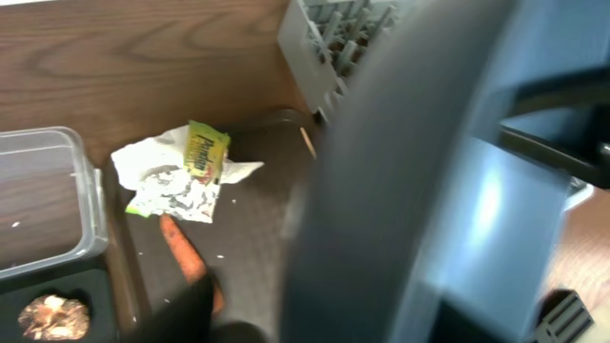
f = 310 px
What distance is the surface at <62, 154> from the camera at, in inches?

13.4

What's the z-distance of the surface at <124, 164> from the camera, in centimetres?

38.2

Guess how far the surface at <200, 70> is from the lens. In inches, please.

18.5

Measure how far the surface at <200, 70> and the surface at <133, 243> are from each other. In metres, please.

0.264

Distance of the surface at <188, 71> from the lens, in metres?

0.466

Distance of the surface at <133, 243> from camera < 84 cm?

yes

